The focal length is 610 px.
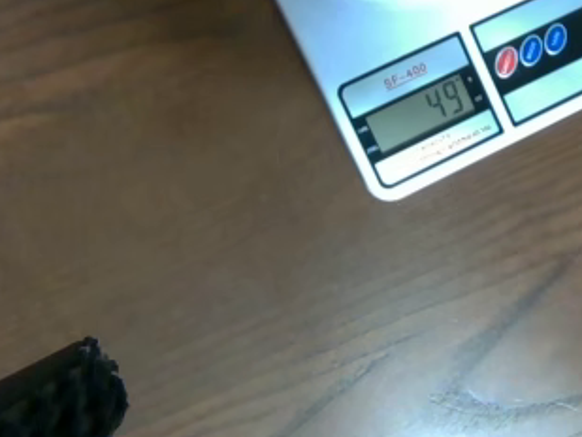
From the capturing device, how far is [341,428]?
1.032 feet

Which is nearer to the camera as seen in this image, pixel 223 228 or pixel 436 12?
pixel 436 12

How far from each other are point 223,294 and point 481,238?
0.13 m

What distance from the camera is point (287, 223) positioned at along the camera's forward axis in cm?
31.6

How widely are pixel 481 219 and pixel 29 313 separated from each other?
22.7 centimetres

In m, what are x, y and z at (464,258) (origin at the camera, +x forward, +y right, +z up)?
(0.310, 0.090, -0.021)

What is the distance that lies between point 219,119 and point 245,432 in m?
0.16

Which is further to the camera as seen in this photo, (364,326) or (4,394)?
(364,326)

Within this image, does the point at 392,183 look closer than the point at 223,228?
Yes

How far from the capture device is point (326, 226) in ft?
1.03

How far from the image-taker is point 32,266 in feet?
1.06

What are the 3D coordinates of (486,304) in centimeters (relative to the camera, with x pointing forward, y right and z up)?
(30.9, 10.1, -4.5)

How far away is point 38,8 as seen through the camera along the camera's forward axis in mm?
324

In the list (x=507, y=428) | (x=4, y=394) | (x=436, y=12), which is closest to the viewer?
(x=4, y=394)

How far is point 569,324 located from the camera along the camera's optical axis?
1.003 ft

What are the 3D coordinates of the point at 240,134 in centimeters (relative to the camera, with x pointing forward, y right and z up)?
(31.8, -2.4, 4.3)

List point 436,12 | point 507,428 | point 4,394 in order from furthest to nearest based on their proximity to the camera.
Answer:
point 507,428 → point 436,12 → point 4,394

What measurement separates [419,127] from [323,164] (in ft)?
0.17

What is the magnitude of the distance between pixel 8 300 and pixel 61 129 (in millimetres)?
86

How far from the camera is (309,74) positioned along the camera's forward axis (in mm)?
315

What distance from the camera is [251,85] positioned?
0.32 meters

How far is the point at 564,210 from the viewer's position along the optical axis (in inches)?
12.03

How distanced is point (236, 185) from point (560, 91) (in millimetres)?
171
